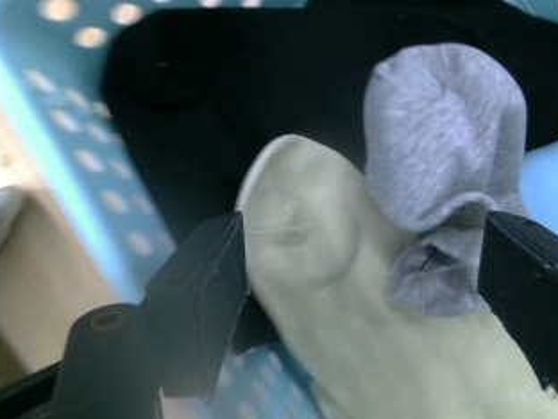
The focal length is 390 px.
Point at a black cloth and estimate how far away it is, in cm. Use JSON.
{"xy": [228, 77], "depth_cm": 17.9}
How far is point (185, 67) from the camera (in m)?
0.163
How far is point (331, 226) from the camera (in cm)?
17.5
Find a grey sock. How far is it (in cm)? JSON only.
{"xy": [446, 106], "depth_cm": 14.5}
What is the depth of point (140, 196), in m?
0.135
